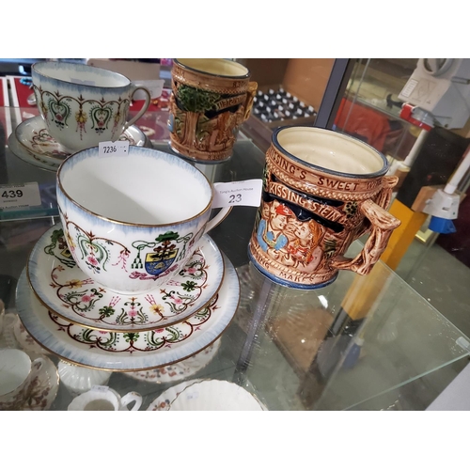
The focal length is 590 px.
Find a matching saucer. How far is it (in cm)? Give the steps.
Location: (134, 341)
Opposite edges: (31, 336), (227, 326)
Span in the image = sqrt((227 - 31)^2 + (336 - 326)^2) = 196 px
True span ≈ 14.1 cm
Depth = focal length * true span / span in the image = 590 * 14.1 / 196 = 42.4 cm
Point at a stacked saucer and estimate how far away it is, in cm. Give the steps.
Location: (125, 316)
Opposite edges: (18, 306), (234, 312)
Span in the image = sqrt((234 - 18)^2 + (312 - 306)^2) = 216 px
True span ≈ 16.2 cm
Depth = focal length * true span / span in the image = 590 * 16.2 / 216 = 44.2 cm
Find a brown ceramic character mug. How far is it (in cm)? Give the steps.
Location: (320, 207)
Opposite edges: (295, 286), (344, 135)
Span in the image = sqrt((344 - 295)^2 + (286 - 135)^2) = 159 px
True span ≈ 13.4 cm
Depth = focal length * true span / span in the image = 590 * 13.4 / 159 = 49.7 cm
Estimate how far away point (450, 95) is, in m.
0.638
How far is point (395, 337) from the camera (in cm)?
59.2
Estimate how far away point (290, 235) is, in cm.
50.0
